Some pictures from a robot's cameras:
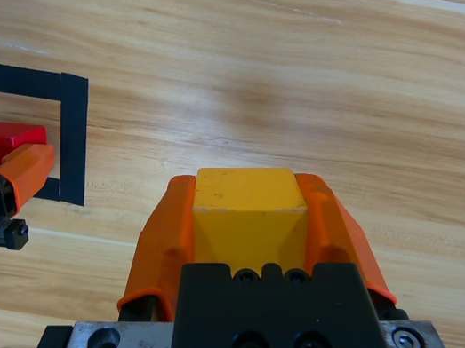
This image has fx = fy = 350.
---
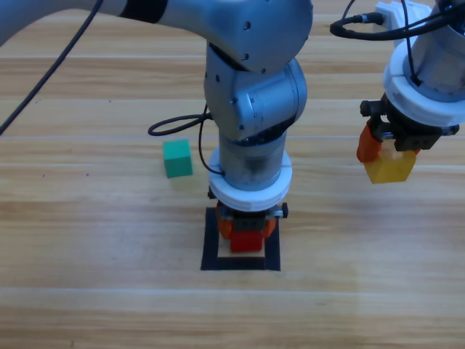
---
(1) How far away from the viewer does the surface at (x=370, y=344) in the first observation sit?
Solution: 6.5 cm
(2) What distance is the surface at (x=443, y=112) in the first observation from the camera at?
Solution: 25.0 cm
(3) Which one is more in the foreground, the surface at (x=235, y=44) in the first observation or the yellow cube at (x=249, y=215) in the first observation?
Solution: The yellow cube at (x=249, y=215) in the first observation
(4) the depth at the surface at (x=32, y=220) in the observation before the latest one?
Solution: 28.8 cm
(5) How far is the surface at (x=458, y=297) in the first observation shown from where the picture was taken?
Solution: 30.4 cm
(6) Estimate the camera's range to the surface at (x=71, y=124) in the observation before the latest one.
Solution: 26.0 cm
